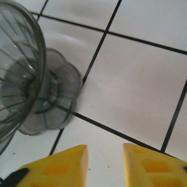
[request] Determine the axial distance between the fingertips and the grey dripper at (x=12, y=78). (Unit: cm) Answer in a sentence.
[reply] Projected onto the approach axis, the distance from the fingertips to the grey dripper at (x=12, y=78) comes to 9.1 cm.
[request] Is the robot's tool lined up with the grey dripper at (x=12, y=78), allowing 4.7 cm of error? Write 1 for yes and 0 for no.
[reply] 0
